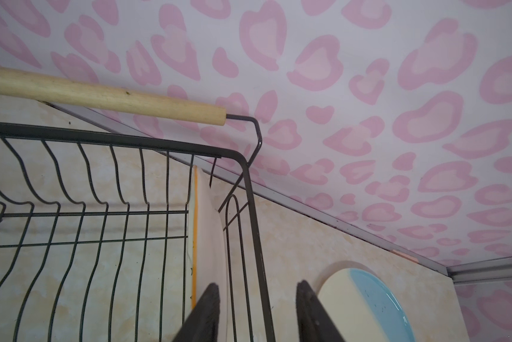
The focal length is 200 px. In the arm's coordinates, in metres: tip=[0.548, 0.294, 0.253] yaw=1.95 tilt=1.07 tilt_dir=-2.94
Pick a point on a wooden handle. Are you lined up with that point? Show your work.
Wooden handle: pixel (55, 93)
Spot straight below the gripper: (202, 311)
Error right in the image: about -0.148 m
Error up in the image: about 0.127 m
Image right, in the arm's axes = (cos(yaw), sin(yaw)) = (cos(1.95), sin(1.95)) = (-0.370, 0.929)
Image up, in the arm's axes = (-sin(yaw), cos(yaw)) = (-0.929, -0.370)
Move = error right * image right + error up * image up = -0.148 * (-0.370, 0.929) + 0.127 * (-0.929, -0.370) = (-0.063, -0.184) m
Goal = tip + move = (0.548, 0.294) + (-0.063, -0.184) = (0.485, 0.110) m
Distance to move = sqrt((-0.063)^2 + (-0.184)^2) = 0.194 m
Lined up (within 0.02 m)? 0.194 >= 0.02, so no
